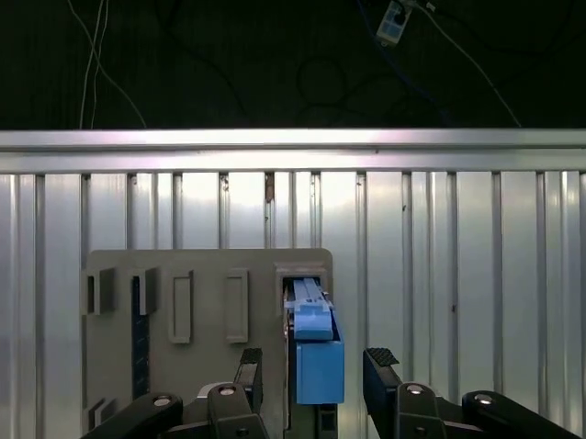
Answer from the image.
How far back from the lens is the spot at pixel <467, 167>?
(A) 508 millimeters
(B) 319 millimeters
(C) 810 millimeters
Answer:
(B) 319 millimeters
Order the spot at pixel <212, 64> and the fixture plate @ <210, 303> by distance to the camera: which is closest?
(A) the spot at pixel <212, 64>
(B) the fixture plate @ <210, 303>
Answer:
(B) the fixture plate @ <210, 303>
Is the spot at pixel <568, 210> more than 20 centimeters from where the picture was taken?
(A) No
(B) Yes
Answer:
(B) Yes
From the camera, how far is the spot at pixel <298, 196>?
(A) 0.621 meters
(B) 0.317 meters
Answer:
(B) 0.317 meters
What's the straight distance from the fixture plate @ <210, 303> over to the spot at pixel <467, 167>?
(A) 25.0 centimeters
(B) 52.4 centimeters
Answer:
(A) 25.0 centimeters
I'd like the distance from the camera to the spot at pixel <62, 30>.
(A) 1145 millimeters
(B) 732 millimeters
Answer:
(A) 1145 millimeters
